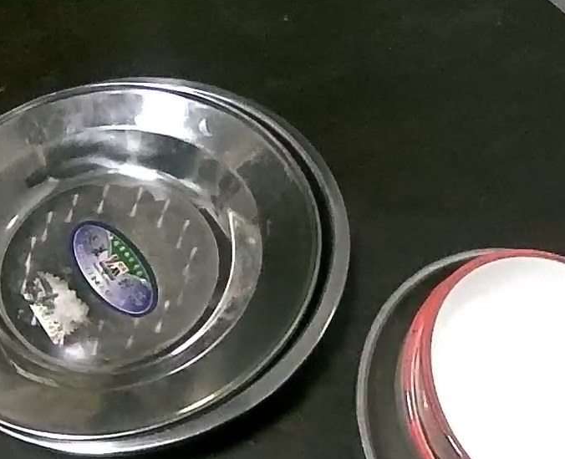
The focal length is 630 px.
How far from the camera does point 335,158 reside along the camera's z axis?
0.304 metres

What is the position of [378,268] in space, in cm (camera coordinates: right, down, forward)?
(4.1, 1.7, 26.7)

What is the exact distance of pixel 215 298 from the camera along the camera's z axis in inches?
9.17

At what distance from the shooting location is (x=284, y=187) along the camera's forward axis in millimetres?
250

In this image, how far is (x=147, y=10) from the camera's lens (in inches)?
14.47

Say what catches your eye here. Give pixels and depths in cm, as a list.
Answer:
- black table [440, 59]: 37.0 cm
- red-rimmed white bowl [553, 385]: 16.3 cm
- steel plate [386, 410]: 16.7 cm

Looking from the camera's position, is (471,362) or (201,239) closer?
(471,362)

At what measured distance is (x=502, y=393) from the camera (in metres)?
0.160

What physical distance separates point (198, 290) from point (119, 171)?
67mm

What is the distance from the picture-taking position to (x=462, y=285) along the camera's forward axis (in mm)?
183

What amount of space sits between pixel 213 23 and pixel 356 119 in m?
0.113

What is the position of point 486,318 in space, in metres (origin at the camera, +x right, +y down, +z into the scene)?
(0.060, 0.026, 0.176)

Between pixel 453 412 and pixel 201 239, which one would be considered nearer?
pixel 453 412

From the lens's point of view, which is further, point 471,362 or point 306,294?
point 306,294

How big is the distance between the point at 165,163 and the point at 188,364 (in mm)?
95

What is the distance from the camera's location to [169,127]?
0.877ft

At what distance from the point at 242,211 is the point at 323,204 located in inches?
1.31

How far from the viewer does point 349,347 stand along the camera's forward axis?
0.241 m
